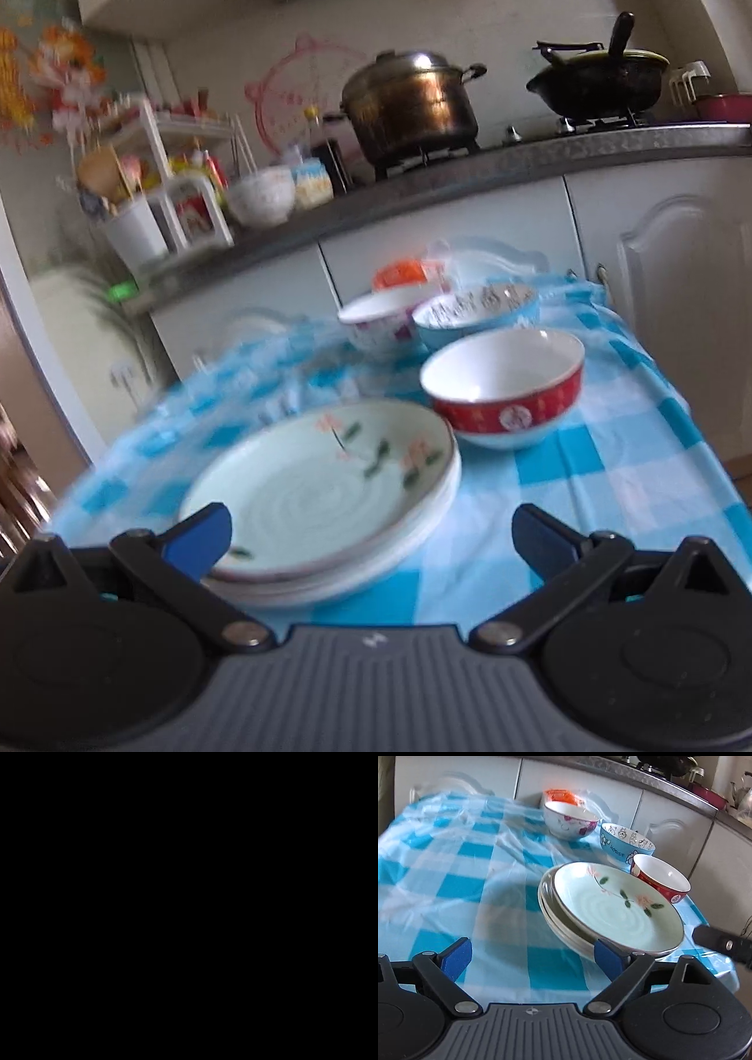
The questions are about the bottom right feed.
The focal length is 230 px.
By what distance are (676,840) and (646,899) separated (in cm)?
55.5

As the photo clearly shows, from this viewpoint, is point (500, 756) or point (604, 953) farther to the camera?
point (500, 756)

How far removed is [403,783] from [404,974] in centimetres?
59.2

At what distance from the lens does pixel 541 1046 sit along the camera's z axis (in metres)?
0.05

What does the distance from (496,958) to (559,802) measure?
42.7 cm

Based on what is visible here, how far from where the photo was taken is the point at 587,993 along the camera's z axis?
193 millimetres

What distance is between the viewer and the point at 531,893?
283 mm

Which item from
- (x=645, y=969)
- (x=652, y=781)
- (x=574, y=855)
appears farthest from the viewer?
(x=652, y=781)

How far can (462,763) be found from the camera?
45.1 cm

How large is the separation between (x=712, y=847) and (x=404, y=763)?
3.502 ft

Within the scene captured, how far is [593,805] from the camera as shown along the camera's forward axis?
61.7 centimetres

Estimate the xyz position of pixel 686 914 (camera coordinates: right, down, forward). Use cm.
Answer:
(21.3, 1.5, 35.4)

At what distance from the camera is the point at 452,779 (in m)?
0.47

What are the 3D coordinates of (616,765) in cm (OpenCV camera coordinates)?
(15.9, -39.9, 53.5)

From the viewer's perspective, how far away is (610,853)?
41.9 cm

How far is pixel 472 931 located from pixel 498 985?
64mm

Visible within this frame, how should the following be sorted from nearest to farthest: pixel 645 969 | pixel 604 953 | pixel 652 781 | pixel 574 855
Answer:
pixel 645 969
pixel 604 953
pixel 574 855
pixel 652 781

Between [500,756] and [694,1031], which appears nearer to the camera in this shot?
[694,1031]

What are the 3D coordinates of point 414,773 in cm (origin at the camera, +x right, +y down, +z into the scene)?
(-37.9, -33.8, 39.8)

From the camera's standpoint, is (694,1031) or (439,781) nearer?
(694,1031)

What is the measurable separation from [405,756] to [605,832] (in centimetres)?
52.4

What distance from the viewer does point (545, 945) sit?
0.23 m

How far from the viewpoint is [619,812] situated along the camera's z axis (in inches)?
25.53
